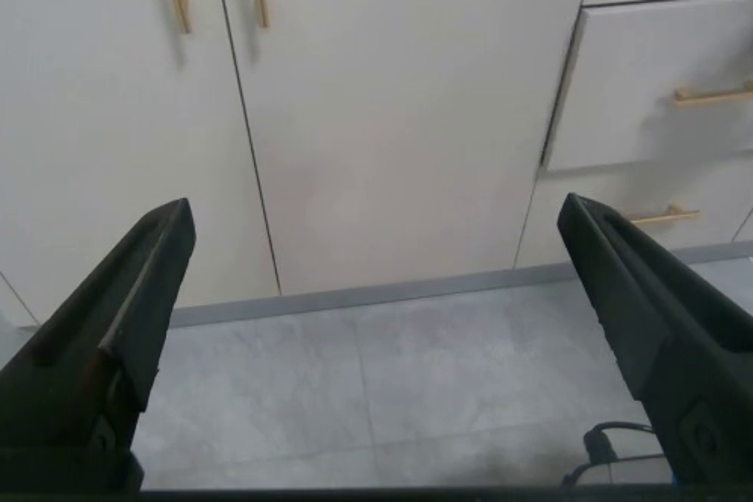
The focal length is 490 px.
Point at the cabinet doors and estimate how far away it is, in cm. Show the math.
Location: (390, 124)
Edges: (250, 126), (546, 126)
Size in the image = 546 - 250 = 296 px
Real size ~ 40.4 cm
Distance = focal length * real size / size in the image = 490 * 40.4 / 296 = 66.9 cm
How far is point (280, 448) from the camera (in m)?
0.809
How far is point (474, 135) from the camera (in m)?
0.675
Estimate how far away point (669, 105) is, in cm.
68.2
